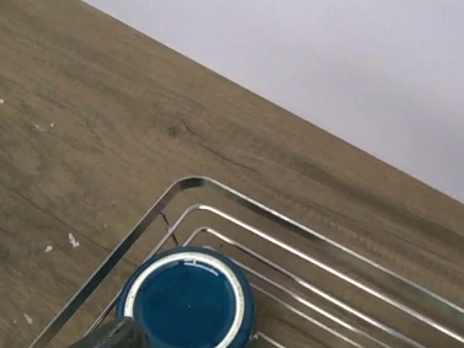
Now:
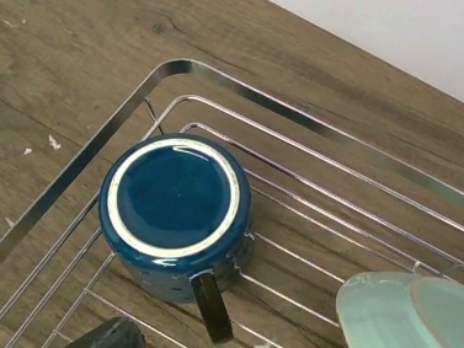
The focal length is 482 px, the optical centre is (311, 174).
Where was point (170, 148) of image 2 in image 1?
[182, 262]
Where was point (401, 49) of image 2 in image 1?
[396, 151]
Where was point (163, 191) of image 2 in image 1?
[174, 302]
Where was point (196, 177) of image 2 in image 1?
[205, 291]
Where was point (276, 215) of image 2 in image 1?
[278, 312]
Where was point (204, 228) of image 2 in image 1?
[211, 339]
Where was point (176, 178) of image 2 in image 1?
[187, 290]
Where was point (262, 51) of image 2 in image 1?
[268, 151]
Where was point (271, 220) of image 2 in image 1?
[273, 317]
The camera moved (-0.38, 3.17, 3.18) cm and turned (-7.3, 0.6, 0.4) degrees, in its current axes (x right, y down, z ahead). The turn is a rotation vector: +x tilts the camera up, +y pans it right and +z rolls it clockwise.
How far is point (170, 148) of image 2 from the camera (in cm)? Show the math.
In image 1: (182, 262)
Lens distortion: small
With the camera's turn undone = (182, 262) rotated by (7.3, -0.6, -0.4) degrees = (179, 201)
Shift in y = 201 - 148 = 53 px
Pixels from centre = 201 - 174 = 27 px
Depth = (focal length * move down - pixels from centre * move ahead) / shift = (482 * 3.17 - 27 * 3.18) / 53 = (1527.94 - 85.86) / 53 = 1442.08 / 53 = 27.2 cm
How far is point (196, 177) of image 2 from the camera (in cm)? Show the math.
In image 1: (205, 291)
Lens distortion: small
With the camera's turn undone = (205, 291) rotated by (7.3, -0.6, -0.4) degrees = (203, 229)
Shift in y = 229 - 177 = 52 px
Pixels from centre = 229 - 174 = 55 px
Depth = (focal length * move down - pixels from centre * move ahead) / shift = (482 * 3.17 - 55 * 3.18) / 52 = (1527.94 - 174.9) / 52 = 1353.04 / 52 = 26.0 cm
